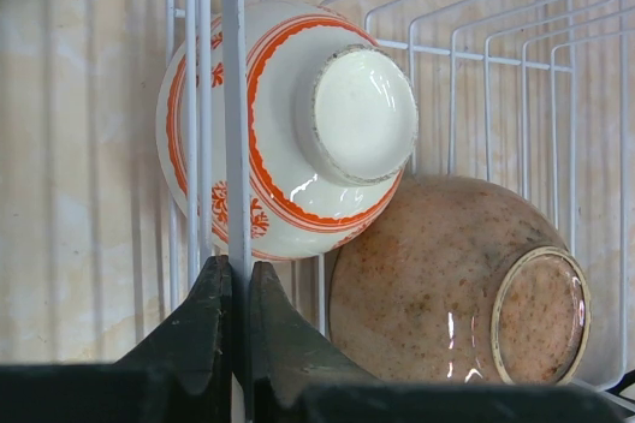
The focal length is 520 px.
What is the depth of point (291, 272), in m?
0.270
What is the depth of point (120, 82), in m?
0.231
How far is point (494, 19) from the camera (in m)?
0.327
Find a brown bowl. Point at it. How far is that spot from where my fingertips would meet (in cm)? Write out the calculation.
Where the fingertips would meet: at (241, 275), depth ≈ 14.9 cm
Brown bowl: at (461, 297), depth ≈ 21.1 cm
Ahead = object depth - fingertip depth = 21.1 - 14.9 = 6.2 cm
Right of the fingertips ≈ 8.9 cm
Down from the fingertips ≈ 1.7 cm
Distance = sqrt(ahead^2 + right^2 + down^2) = sqrt(6.2^2 + 8.9^2 + 1.7^2) = 11.0 cm
